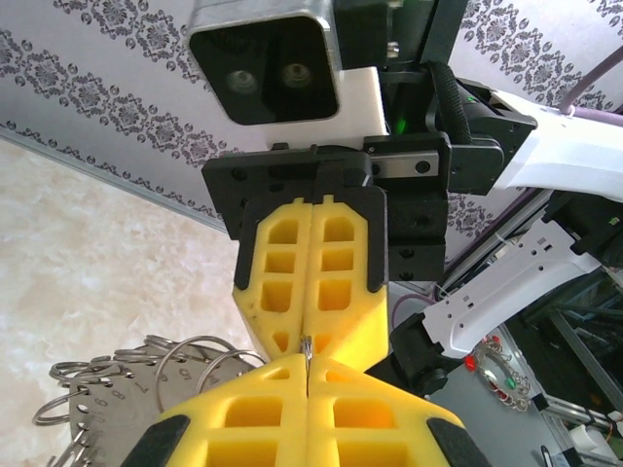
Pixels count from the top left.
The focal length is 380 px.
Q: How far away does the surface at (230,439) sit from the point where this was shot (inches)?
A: 2.3 in
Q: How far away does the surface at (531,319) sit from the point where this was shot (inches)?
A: 133.4 in
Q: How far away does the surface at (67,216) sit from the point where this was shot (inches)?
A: 19.2 in
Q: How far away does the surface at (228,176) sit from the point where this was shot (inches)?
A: 6.3 in
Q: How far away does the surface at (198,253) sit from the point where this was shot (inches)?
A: 22.6 in
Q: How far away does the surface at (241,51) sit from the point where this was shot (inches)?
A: 4.4 in
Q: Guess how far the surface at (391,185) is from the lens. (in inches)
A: 6.5 in
